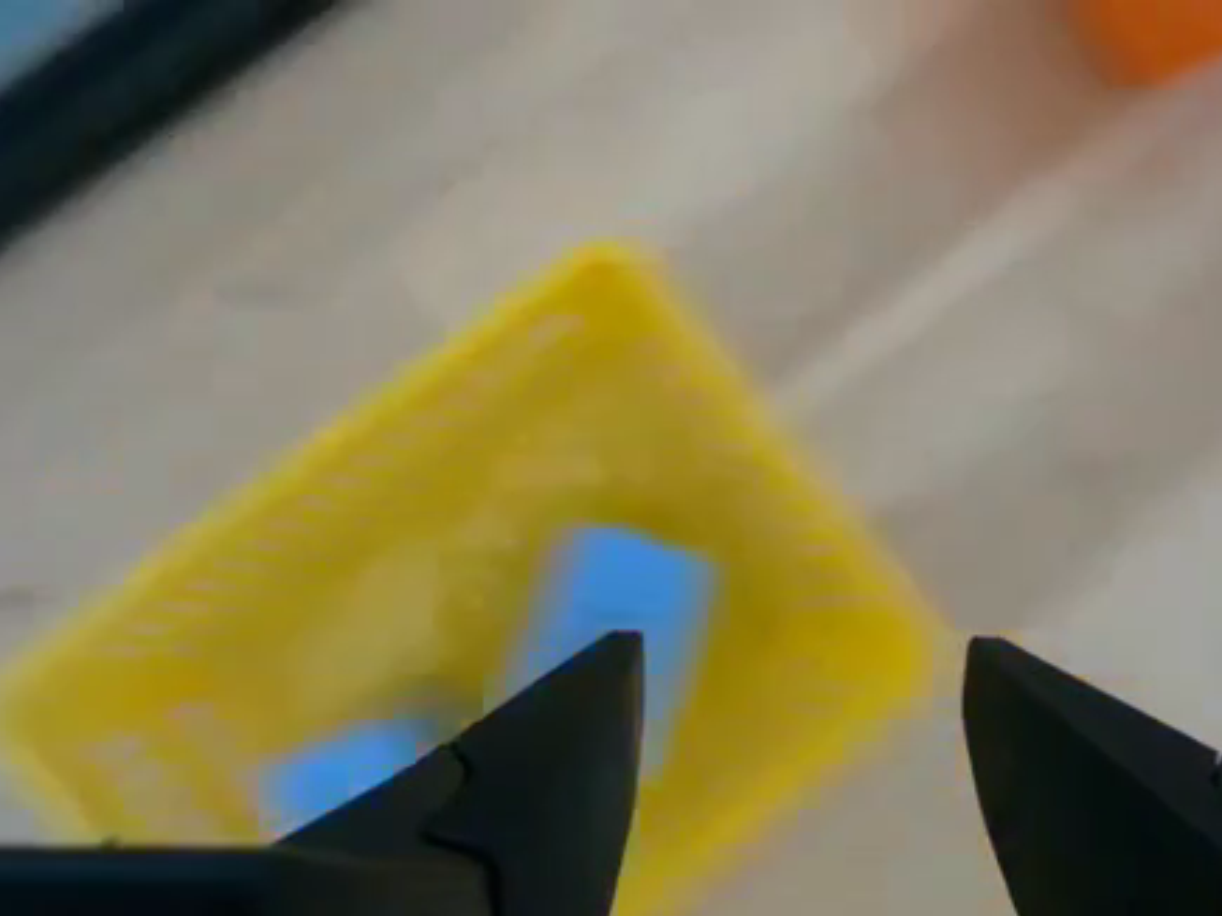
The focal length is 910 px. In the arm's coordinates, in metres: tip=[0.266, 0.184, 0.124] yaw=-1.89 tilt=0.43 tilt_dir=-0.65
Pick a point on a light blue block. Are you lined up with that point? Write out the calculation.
Light blue block: at (630, 585)
Where the gripper would land: (683, 618)
Error right in the image ≈ -0.017 m
Error up in the image ≈ 0.009 m
Image right, in the arm's axes = (cos(yaw), sin(yaw)) = (cos(-1.89), sin(-1.89)) = (-0.314, -0.949)
Image up, in the arm's axes = (-sin(yaw), cos(yaw)) = (0.949, -0.314)
Move = error right × image right + error up × image up = -0.017 × (-0.314, -0.949) + 0.009 × (0.949, -0.314) = (0.014, 0.013) m
Target = tip + move = (0.266, 0.184) + (0.014, 0.013) = (0.280, 0.197) m
Length of the move = √(0.014² + 0.013²) = 0.019 m
Lined up (within 0.02 m)? 0.019 < 0.02, so yes
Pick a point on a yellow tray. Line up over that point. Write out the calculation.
Yellow tray: at (324, 613)
Where the gripper would land: (683, 618)
Error right in the image ≈ -0.090 m
Error up in the image ≈ 0.002 m
Image right, in the arm's axes = (cos(yaw), sin(yaw)) = (cos(-1.89), sin(-1.89)) = (-0.314, -0.949)
Image up, in the arm's axes = (-sin(yaw), cos(yaw)) = (0.949, -0.314)
Move = error right × image right + error up × image up = -0.090 × (-0.314, -0.949) + 0.002 × (0.949, -0.314) = (0.030, 0.085) m
Target = tip + move = (0.266, 0.184) + (0.030, 0.085) = (0.296, 0.269) m
Length of the move = √(0.030² + 0.085²) = 0.090 m
Lined up before the move (within 0.02 m)? 0.090 ≥ 0.02, so no
